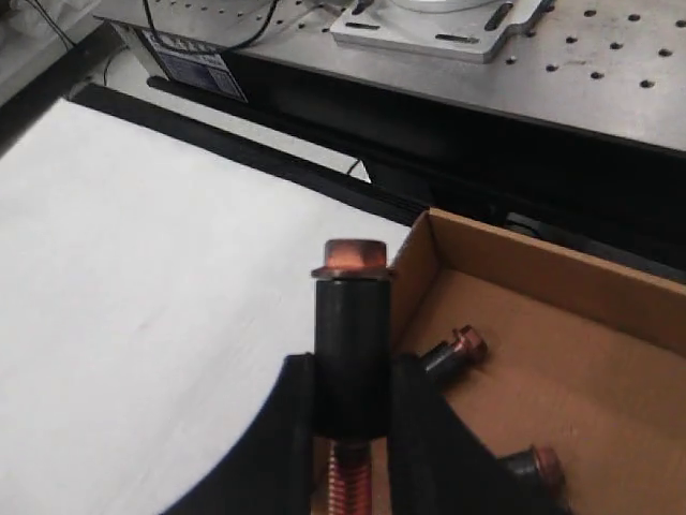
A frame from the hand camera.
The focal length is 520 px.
1. How far off is point (314, 123) from whoever took this picture?
A: 110.6 centimetres
B: 170.6 centimetres
C: 46.5 centimetres
D: 71.8 centimetres
C
2. Which of point (245, 195) and point (80, 55) is at the front, depth-wise?
A: point (245, 195)
B: point (80, 55)
A
3. closer one? point (354, 104) / point (657, 438)
A: point (354, 104)
B: point (657, 438)
B
4. What's the z-distance of point (113, 350) from the camera?
A: 74.6 centimetres
B: 17.5 centimetres
C: 36.1 centimetres
D: 154.1 centimetres
C
5. Let me know the depth of point (132, 323).
A: 18.8 centimetres
B: 72.6 centimetres
C: 142.5 centimetres
D: 36.9 centimetres
D
